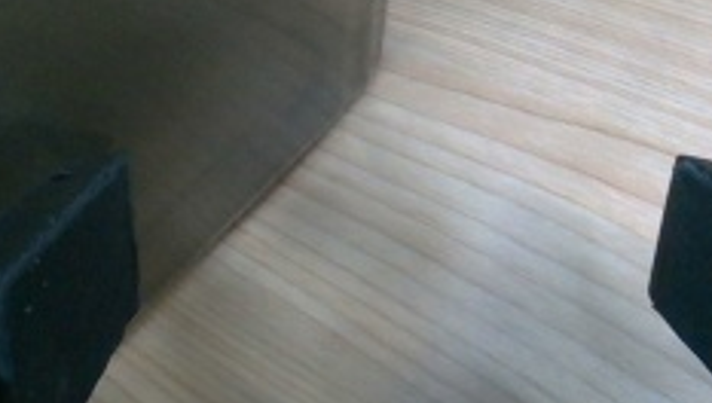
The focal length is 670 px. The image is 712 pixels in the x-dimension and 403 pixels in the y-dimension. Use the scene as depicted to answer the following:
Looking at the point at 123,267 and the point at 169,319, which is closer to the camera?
the point at 123,267

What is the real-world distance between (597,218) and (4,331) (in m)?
0.122

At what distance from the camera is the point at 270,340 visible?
0.444ft

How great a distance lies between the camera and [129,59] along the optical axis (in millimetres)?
87

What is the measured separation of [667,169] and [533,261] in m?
0.041

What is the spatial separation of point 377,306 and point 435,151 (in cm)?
4.3

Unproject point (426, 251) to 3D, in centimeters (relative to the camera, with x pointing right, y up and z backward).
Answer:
(1.5, -1.1, -14.5)

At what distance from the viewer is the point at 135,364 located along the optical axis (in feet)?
0.439

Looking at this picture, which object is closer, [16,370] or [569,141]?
[16,370]

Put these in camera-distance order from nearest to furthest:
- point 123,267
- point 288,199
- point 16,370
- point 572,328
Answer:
point 16,370 → point 123,267 → point 572,328 → point 288,199

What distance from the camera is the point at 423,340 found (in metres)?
0.134

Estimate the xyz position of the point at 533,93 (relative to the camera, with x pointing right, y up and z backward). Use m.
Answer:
(0.045, 0.028, -0.169)

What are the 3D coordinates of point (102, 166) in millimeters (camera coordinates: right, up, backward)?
(-33, 5, -86)

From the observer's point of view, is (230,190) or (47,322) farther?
(230,190)

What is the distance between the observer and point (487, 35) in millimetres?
181

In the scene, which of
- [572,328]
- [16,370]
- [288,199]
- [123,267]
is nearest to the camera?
[16,370]

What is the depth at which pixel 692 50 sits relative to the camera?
17.4 centimetres

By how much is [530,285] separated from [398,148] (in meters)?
0.045

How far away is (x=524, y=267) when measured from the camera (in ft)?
0.466

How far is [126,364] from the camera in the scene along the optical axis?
134mm

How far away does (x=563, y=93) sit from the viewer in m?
0.168

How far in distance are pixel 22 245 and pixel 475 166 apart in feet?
0.361
